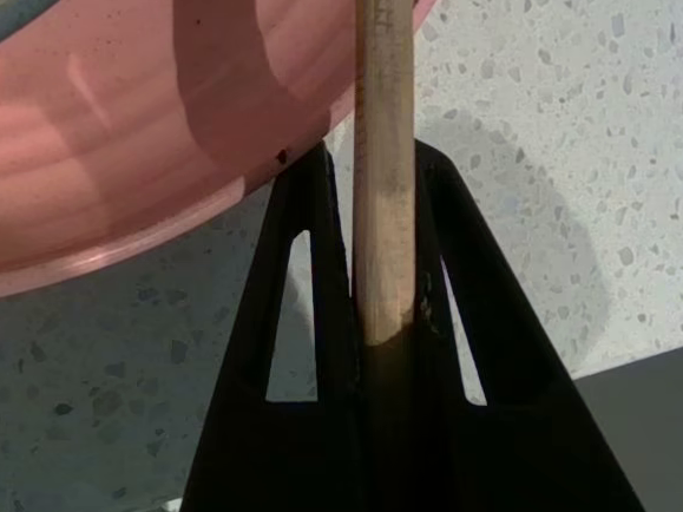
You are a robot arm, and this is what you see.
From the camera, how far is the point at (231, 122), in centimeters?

It's about 12.9 centimeters away.

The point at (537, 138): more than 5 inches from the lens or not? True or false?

True

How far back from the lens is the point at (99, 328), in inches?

5.2 inches or so.

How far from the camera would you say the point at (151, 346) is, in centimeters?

About 13.6 centimeters from the camera.

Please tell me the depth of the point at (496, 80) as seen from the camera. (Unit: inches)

It's roughly 6.7 inches from the lens.

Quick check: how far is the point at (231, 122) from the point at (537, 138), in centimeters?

Estimated: 8.0 centimeters.

